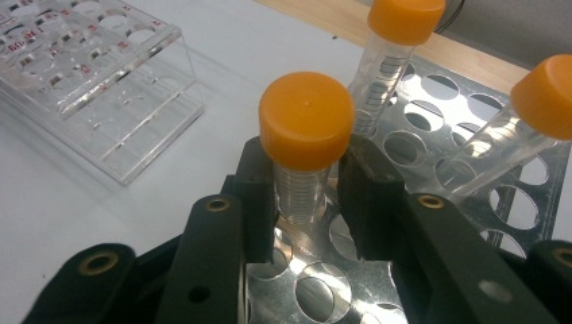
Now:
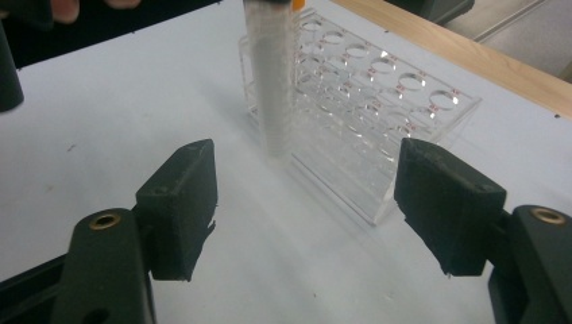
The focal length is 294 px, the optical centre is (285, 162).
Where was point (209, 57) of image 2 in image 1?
out of view
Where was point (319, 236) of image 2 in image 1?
[60, 211]
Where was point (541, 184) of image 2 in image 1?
hidden
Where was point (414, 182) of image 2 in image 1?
on the gripper
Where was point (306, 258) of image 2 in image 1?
[41, 239]
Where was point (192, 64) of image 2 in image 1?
out of view
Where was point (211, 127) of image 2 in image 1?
out of view
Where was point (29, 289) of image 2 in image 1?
on the gripper
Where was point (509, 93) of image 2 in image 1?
[295, 21]
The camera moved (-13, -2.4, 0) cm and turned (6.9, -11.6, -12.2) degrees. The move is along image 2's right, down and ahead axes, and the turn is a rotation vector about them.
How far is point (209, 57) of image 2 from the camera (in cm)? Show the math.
In image 1: out of view, so can't triangulate
Depth by eye ≈ 33.0 cm
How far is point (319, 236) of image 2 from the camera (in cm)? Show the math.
In image 1: (60, 211)
Lens distortion: small
Without the rotation = (60, 211) rotated by (-6.9, 11.6, 12.2) degrees = (132, 202)
Shift in x = 132 − 319 = -187 px
Pixels from centre = 132 − 285 = -153 px
Depth = (focal length × move right − pixels from centre × move ahead) ÷ shift = (294 × (-13) − (-153) × 0) ÷ (-187) = (-3822 − 0) ÷ (-187) = -3822 ÷ (-187) = 20.4 cm
